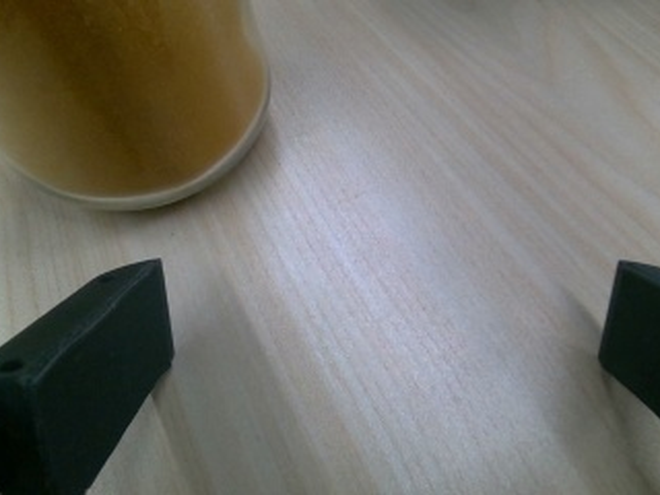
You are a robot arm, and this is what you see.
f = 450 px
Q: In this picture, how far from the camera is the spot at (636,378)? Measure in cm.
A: Roughly 8.4 cm from the viewpoint.
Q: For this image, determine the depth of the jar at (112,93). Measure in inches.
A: 4.5 in or so.
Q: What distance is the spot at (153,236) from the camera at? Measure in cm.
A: Roughly 14.5 cm.
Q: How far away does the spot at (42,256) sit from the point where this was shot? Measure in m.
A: 0.142 m or so.
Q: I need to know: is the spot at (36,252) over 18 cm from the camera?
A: no
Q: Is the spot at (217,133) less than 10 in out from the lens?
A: yes
